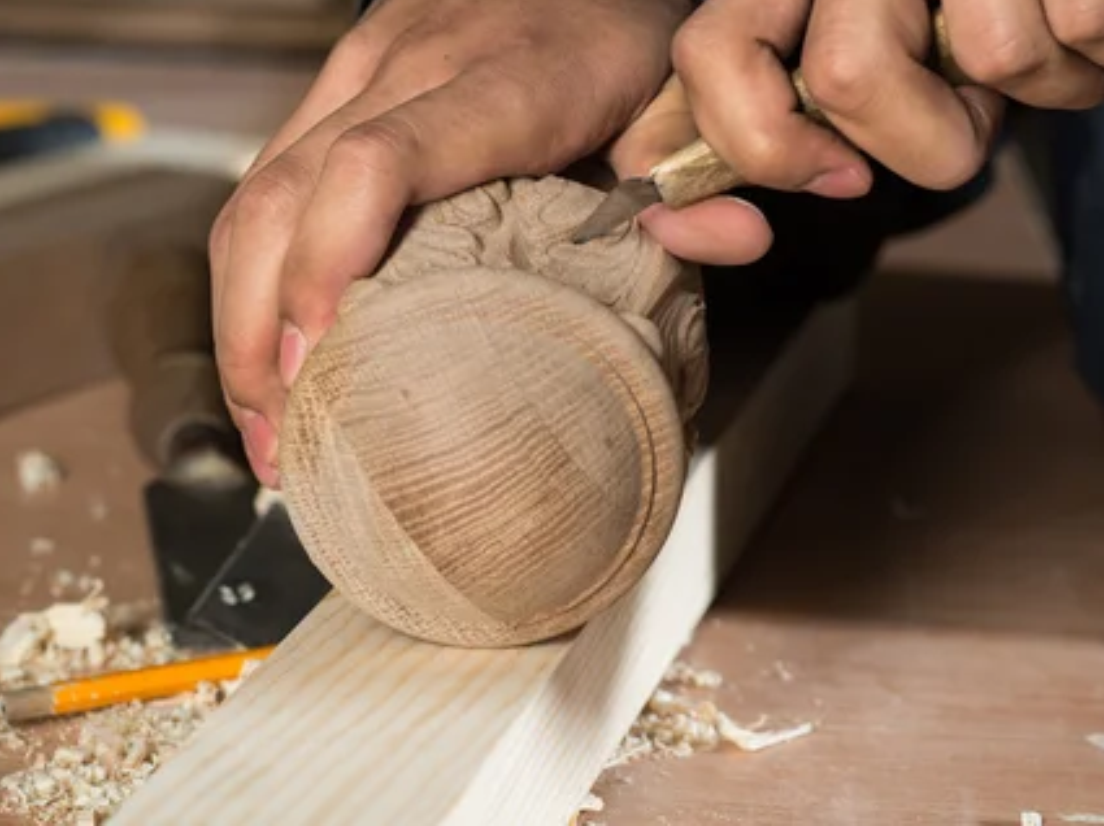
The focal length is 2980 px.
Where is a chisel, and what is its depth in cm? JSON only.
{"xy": [720, 177], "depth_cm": 66.8}
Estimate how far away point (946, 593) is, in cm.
77.5
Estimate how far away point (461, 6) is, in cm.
71.8
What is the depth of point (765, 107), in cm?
65.7
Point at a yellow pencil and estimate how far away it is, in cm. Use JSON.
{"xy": [125, 687], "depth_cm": 69.5}
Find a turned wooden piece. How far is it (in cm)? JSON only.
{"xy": [497, 416], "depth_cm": 61.4}
